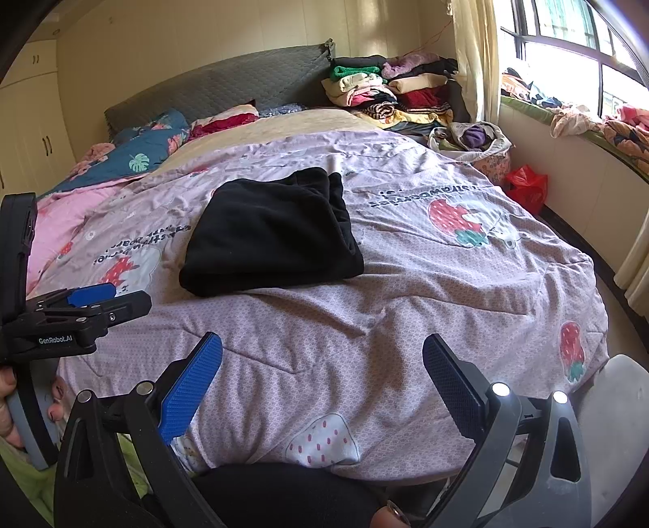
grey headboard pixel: [227, 85]
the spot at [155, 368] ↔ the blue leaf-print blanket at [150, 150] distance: 119.2 cm.
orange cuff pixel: No orange cuff visible.
